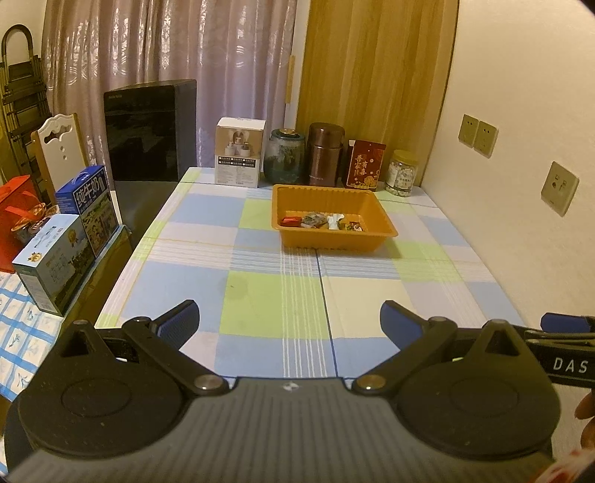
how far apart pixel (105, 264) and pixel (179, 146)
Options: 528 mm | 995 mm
528 mm

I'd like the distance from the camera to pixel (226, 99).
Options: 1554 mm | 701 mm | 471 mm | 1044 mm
1554 mm

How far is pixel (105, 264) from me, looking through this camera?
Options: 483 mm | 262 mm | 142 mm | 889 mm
889 mm

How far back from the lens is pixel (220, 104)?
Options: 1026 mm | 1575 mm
1575 mm

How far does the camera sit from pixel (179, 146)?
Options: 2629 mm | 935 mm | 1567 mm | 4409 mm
935 mm

